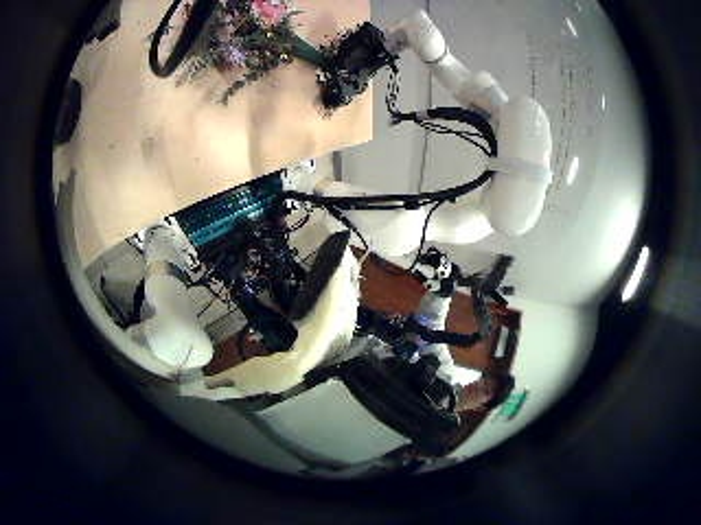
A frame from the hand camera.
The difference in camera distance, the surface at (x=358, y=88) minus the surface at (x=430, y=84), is -41.8 cm.
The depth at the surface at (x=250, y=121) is 34.3 cm.
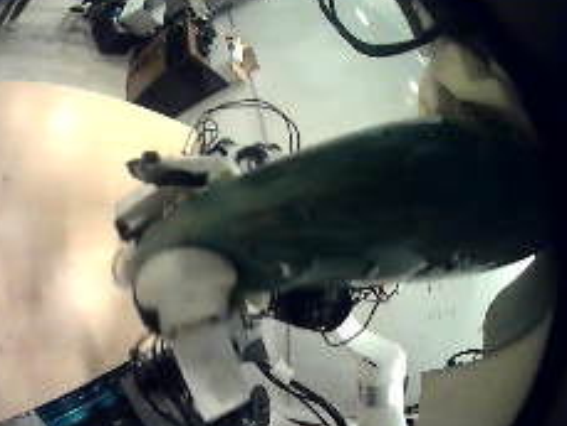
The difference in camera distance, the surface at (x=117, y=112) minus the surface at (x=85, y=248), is 12.9 cm.
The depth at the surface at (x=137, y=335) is 30.6 cm.
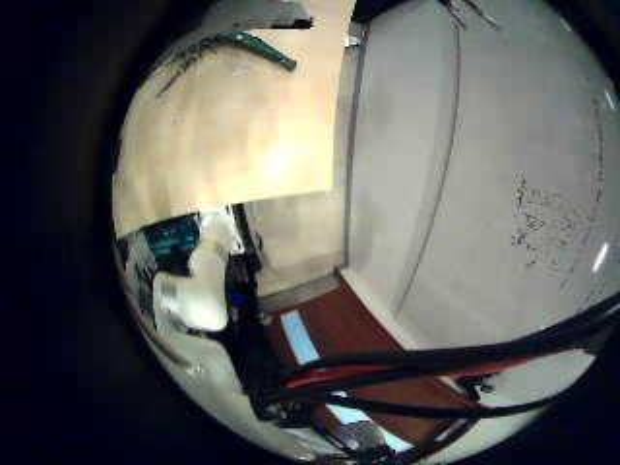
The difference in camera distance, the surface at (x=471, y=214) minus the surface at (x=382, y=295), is -64.6 cm.
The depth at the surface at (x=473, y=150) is 47.2 cm.
